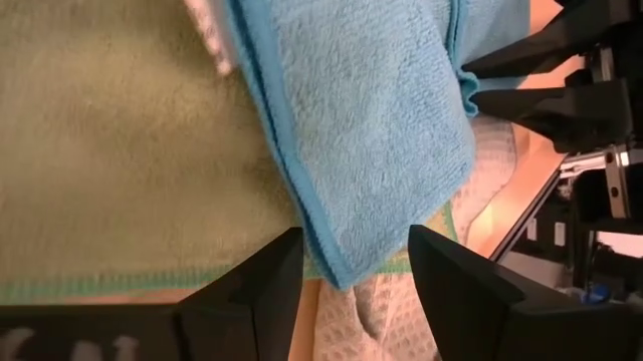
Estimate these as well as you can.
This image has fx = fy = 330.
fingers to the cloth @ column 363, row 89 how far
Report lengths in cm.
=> about 5.3 centimetres
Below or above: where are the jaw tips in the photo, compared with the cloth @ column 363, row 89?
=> below
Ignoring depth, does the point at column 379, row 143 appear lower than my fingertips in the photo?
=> no
